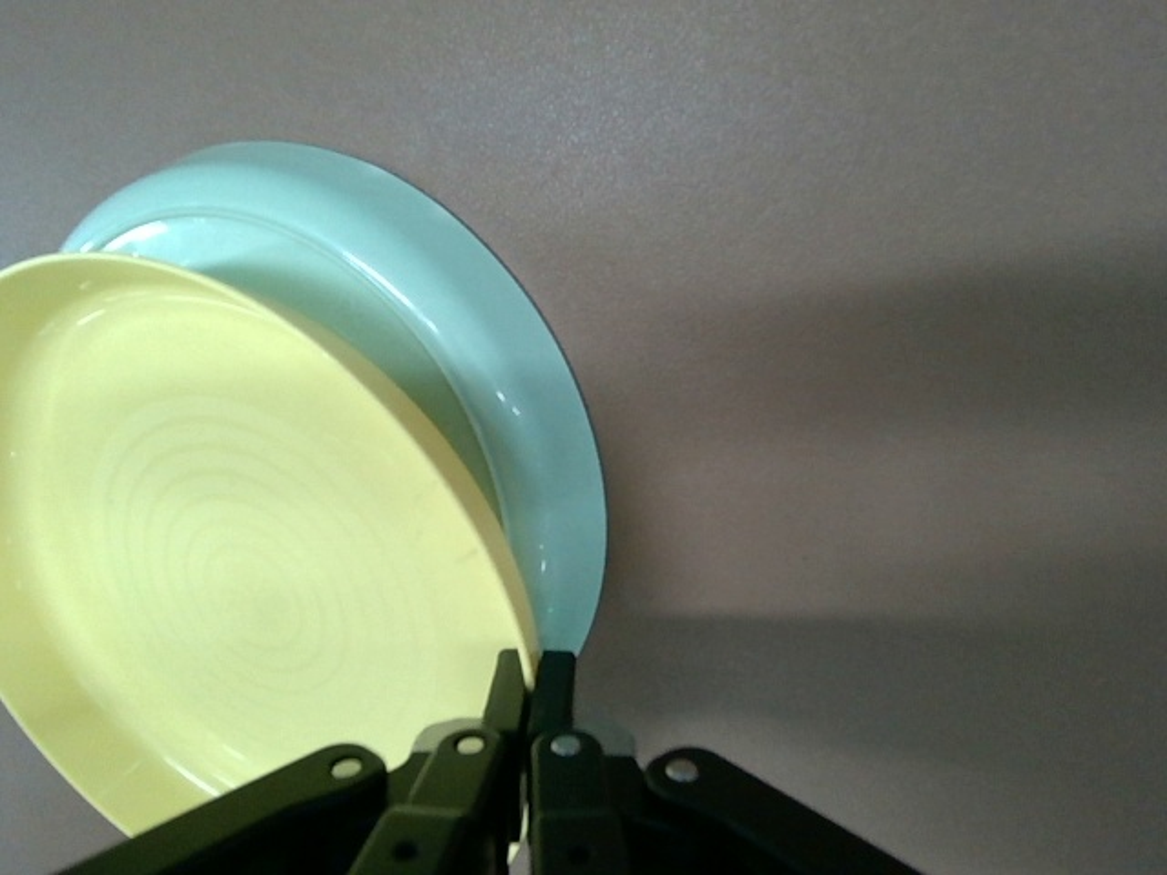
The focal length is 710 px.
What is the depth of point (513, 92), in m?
0.148
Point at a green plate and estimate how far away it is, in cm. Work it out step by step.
Pixel: (473, 345)
Edge pixels: (175, 164), (606, 521)
Apparent span = sqrt((606 - 175)^2 + (521 - 164)^2) = 560 px
Real span: about 13.5 cm
Distance = focal length * real span / apparent span = 710 * 13.5 / 560 = 17.1 cm
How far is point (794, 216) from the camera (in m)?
0.138
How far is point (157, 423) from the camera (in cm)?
17.3
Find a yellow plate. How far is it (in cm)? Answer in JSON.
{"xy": [221, 547], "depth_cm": 18.2}
